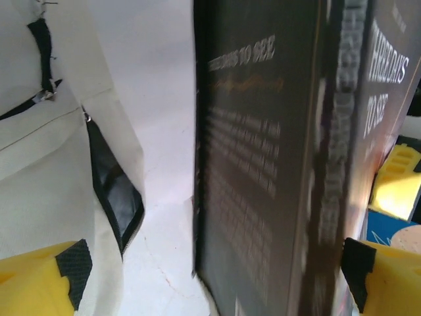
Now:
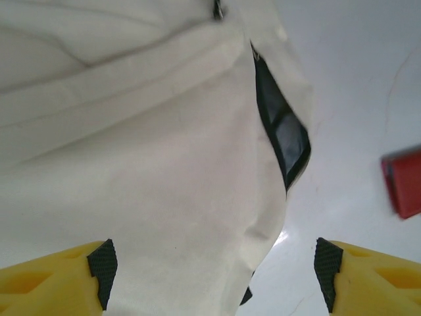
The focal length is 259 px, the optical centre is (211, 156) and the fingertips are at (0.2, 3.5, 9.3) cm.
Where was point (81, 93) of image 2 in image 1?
out of view
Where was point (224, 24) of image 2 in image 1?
[57, 103]
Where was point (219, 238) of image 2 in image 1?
out of view
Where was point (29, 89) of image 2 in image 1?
out of view
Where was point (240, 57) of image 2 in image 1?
[74, 133]
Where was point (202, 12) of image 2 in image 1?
[30, 83]
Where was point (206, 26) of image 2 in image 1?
[39, 105]
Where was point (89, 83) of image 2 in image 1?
out of view
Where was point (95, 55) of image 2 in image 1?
out of view
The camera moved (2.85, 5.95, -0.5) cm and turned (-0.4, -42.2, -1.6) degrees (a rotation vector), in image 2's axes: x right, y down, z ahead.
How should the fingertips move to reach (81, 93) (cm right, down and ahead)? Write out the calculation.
In image 1: out of view, so can't triangulate
Estimated depth ≈ 17.8 cm
Right of the camera = (x - centre x) × depth / focal length = (81 - 211) × 17.8 / 259 = -8.9 cm
Down from the camera = (y - centre y) × depth / focal length = (93 - 156) × 17.8 / 259 = -4.3 cm
From the fingertips = (right, down, depth) - fingertips = (-8.9, -4.3, 17.8) - (0.2, 3.5, 9.3) = (-9.1, -7.8, 8.5) cm
Would closing now pinch that exact spot? no
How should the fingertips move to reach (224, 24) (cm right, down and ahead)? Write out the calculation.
In image 1: (57, 103)
Lens distortion: small
Corrected for the turn = (57, 103) rotated by (0.4, 42.2, 1.6) degrees = (265, 106)
Disparity in y = 106 - 24 = 82 px
Pixels from centre = 106 - 156 = -50 px
Depth = (focal length × move down - pixels from centre × move ahead) / disparity = (259 × 5.95 - (-50) × (-0.5)) / 82 = (1541.05 - 25) / 82 = 1516.05 / 82 = 18.5 cm
Right of the camera = (x - centre x) × depth / focal length = (224 - 211) × 18.5 / 259 = 0.9 cm
Down from the camera = (y - centre y) × depth / focal length = (24 - 156) × 18.5 / 259 = -9.4 cm
From the fingertips = (right, down, depth) - fingertips = (0.9, -9.4, 18.5) - (0.2, 3.5, 9.3) = (0.7, -12.9, 9.2) cm
Would closing now pinch that exact spot? no
